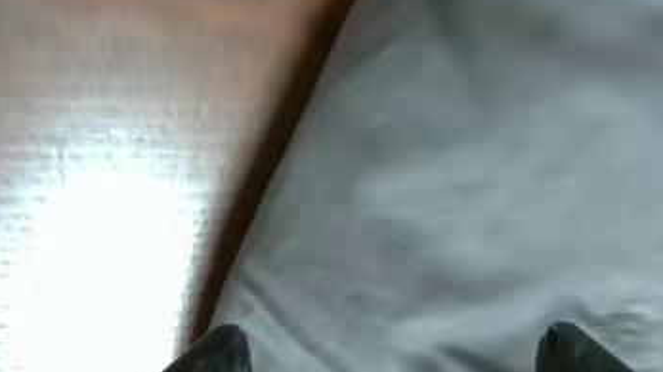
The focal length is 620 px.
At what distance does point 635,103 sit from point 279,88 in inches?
5.05

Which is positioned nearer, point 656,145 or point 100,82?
point 100,82

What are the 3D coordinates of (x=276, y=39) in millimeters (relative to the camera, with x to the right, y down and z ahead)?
(-14, -39, 163)

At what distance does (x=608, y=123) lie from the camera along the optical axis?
209 mm

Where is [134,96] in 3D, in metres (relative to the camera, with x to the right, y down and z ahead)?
(-0.049, -0.023, 0.160)

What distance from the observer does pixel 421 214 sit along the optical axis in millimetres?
201

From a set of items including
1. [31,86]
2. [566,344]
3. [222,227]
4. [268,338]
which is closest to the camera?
[566,344]

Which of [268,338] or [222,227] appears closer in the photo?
[222,227]

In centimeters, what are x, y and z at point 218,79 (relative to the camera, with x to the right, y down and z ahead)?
(-2.9, -2.8, 16.4)

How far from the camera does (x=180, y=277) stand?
7.35 inches

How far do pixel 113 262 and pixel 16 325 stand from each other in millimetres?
30

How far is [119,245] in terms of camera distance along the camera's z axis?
0.177 meters

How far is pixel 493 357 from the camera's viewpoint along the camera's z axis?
236 millimetres

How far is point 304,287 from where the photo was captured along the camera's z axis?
0.659 ft

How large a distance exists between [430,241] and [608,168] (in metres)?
0.073

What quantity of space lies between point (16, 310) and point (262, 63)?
9.3 cm

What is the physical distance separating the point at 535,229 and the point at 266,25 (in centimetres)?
12.3

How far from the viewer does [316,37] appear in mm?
166

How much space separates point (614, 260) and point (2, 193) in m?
0.209

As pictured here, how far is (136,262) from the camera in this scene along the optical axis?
18.0 centimetres

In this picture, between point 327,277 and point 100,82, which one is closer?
point 100,82

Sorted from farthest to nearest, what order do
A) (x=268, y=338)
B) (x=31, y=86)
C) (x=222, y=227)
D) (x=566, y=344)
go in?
(x=268, y=338) → (x=222, y=227) → (x=31, y=86) → (x=566, y=344)

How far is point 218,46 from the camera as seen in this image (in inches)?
6.30
